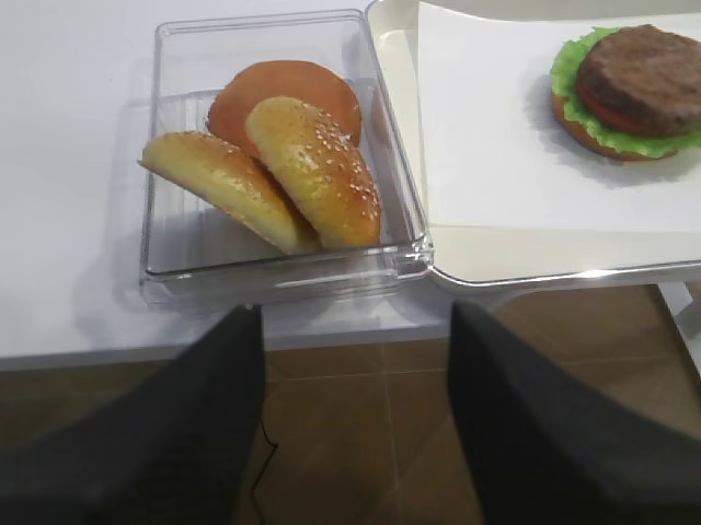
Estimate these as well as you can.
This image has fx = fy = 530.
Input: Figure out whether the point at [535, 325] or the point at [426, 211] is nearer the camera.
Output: The point at [426, 211].
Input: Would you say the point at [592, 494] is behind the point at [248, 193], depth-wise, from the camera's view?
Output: No.
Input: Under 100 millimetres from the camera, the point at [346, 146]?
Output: No.
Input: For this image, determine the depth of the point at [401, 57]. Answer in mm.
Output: Approx. 397 millimetres.
